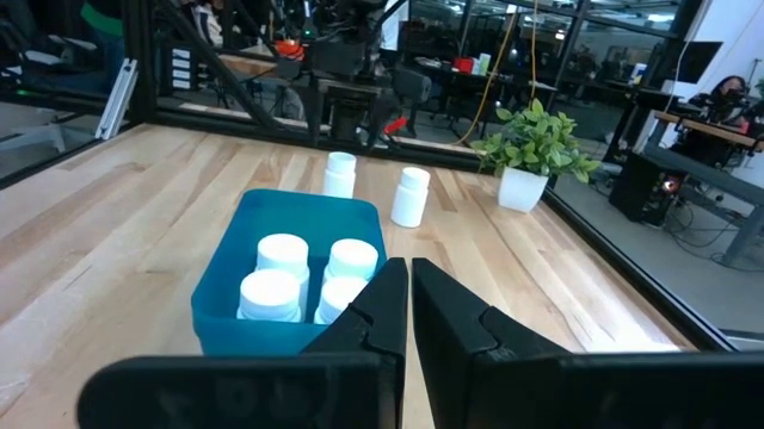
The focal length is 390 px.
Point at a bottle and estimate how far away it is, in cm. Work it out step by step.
Pixel: (410, 201)
Endpoints: (404, 227), (417, 168)
Span in the image = √((417 - 404)² + (227 - 168)²) = 60 px
Actual span ≈ 7.6 cm
Depth = focal length · actual span / span in the image = 390 · 7.6 / 60 = 49.4 cm
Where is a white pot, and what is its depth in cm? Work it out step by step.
Pixel: (521, 188)
Endpoints: (500, 185), (540, 195)
Span in the image = √((540 - 500)² + (195 - 185)²) = 41 px
Actual span ≈ 6.0 cm
Depth = focal length · actual span / span in the image = 390 · 6.0 / 41 = 57.1 cm
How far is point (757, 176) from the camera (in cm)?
268.3
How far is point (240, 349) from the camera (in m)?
0.218
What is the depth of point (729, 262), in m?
2.691
